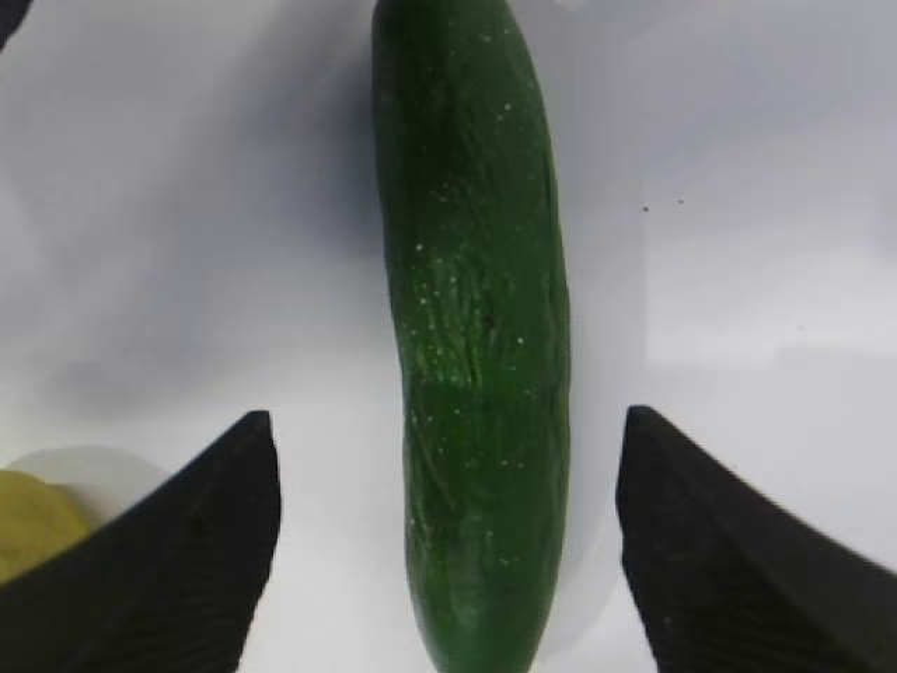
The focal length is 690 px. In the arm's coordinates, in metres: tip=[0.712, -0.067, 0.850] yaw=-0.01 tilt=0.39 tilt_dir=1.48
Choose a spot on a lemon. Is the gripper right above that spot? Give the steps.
Lemon: at (35, 523)
Where the gripper would land: (436, 417)
Offset right in the image: about -0.099 m
Offset up in the image: about -0.029 m
Image right, in the arm's axes = (cos(yaw), sin(yaw)) = (cos(-0.01), sin(-0.01)) = (1.000, -0.010)
Image up, in the arm's axes = (-sin(yaw), cos(yaw)) = (0.010, 1.000)
Move = offset right * image right + offset up * image up = -0.099 * (1.000, -0.010) + (-0.029) * (0.010, 1.000) = (-0.099, -0.028) m
Goal = tip + move = (0.712, -0.067) + (-0.099, -0.028) = (0.613, -0.095) m
Length of the move = sqrt((-0.099)^2 + (-0.028)^2) = 0.103 m
Lined up (within 0.02 m)? 0.103 >= 0.02, so no
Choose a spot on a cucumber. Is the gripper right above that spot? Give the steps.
Cucumber: at (475, 323)
Where the gripper would land: (436, 417)
Offset right in the image: about 0.009 m
Offset up in the image: about 0.021 m
Image right, in the arm's axes = (cos(yaw), sin(yaw)) = (cos(-0.01), sin(-0.01)) = (1.000, -0.010)
Image up, in the arm's axes = (-sin(yaw), cos(yaw)) = (0.010, 1.000)
Move = offset right * image right + offset up * image up = 0.009 * (1.000, -0.010) + 0.021 * (0.010, 1.000) = (0.009, 0.021) m
Goal = tip + move = (0.712, -0.067) + (0.009, 0.021) = (0.721, -0.046) m
Length of the move = sqrt(0.009^2 + 0.021^2) = 0.023 m
Lined up (within 0.02 m)? 0.023 >= 0.02, so no
